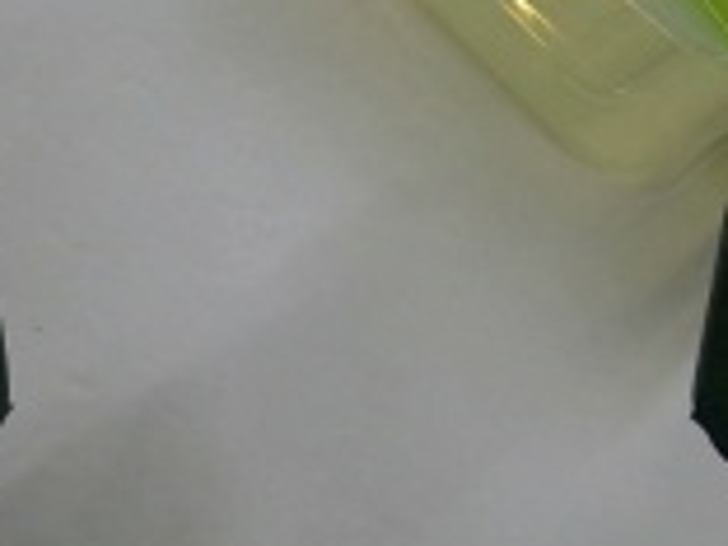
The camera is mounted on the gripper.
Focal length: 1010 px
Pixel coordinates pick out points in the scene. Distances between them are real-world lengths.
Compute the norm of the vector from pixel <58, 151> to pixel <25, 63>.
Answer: Close to 19 millimetres.
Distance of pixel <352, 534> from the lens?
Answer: Depth: 140 millimetres.
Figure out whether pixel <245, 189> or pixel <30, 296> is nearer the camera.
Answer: Pixel <30, 296> is closest.
